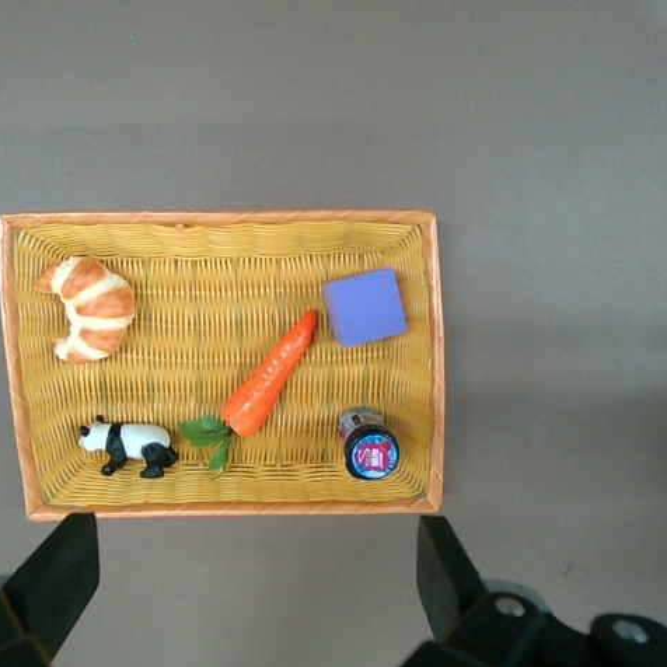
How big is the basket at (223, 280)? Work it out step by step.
Actual size ~ 39.6 cm
Opposite edges: (7, 367), (441, 359)
Size in pixels = sqrt((441 - 7)**2 + (367 - 359)**2) = 434 px
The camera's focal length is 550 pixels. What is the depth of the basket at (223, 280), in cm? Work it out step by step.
Distance = focal length * actual size / size in pixels = 550 * 39.6 / 434 = 50.2 cm
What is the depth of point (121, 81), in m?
0.526
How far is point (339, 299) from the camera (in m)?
0.489
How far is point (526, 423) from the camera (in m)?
0.578
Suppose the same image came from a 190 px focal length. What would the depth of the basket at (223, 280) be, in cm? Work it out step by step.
Distance = focal length * actual size / size in pixels = 190 * 39.6 / 434 = 17.3 cm
